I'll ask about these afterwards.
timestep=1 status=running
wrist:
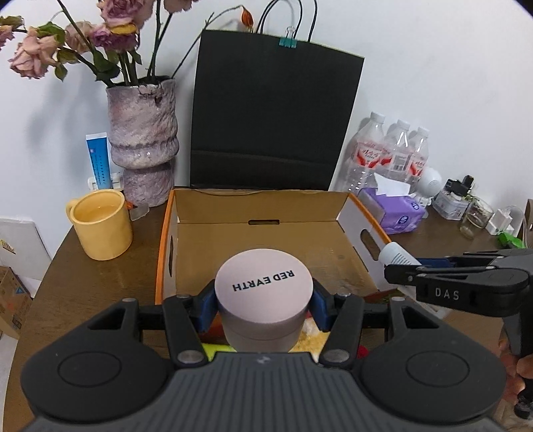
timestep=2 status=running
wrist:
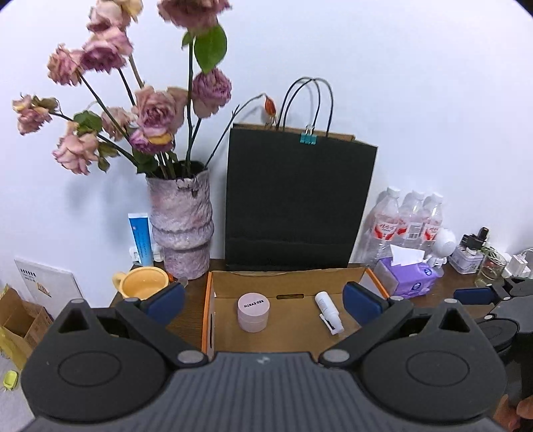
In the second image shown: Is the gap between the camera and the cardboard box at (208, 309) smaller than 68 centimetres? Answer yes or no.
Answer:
yes
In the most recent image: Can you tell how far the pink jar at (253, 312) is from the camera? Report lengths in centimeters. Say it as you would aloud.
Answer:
forty centimetres
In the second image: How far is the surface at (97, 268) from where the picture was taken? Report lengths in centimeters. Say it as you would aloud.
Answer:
sixty-seven centimetres
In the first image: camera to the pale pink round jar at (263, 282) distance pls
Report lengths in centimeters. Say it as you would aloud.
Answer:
thirteen centimetres
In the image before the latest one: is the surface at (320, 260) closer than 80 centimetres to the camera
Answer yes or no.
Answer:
yes
